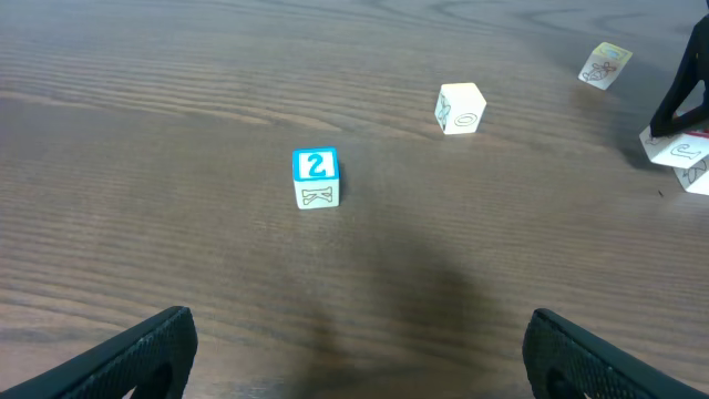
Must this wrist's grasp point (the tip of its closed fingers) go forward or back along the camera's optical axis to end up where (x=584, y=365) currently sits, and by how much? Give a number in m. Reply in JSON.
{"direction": "back", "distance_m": 0.024}

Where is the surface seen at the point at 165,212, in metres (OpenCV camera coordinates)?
(-0.135, 0.008, 0.251)

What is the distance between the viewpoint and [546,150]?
0.303 meters

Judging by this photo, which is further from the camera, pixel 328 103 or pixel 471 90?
pixel 328 103

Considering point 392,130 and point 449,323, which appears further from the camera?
point 392,130

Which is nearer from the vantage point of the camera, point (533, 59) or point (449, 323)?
point (449, 323)

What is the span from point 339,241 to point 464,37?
30.7cm

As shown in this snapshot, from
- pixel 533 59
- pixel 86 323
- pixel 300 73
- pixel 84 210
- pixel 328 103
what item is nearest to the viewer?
pixel 86 323

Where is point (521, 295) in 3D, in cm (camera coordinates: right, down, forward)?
(10.2, 5.9, 22.3)

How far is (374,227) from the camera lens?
0.249 m

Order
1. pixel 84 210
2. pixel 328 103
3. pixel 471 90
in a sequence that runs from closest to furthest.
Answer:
pixel 84 210 → pixel 471 90 → pixel 328 103

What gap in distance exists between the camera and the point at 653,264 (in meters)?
0.239

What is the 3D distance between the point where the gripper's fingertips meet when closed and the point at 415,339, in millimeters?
123

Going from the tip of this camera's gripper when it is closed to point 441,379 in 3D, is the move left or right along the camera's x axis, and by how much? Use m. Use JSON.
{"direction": "right", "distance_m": 0.046}

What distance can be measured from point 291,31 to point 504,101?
0.244m

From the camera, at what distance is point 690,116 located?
0.748 feet

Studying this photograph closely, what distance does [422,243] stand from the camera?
0.798ft

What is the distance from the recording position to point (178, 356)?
0.088 m

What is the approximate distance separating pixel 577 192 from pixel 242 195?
0.835 feet

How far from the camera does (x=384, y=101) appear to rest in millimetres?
334

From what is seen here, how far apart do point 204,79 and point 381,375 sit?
0.307m

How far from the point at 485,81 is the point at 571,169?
0.411ft

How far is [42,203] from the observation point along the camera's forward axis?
25.2 cm

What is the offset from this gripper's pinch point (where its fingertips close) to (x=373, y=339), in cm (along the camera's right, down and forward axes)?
(1.0, 4.5, 10.8)

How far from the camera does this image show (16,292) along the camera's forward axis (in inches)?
8.35

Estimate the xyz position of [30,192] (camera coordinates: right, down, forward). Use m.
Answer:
(-0.237, -0.006, 0.257)

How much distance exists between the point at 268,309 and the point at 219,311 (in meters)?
0.028
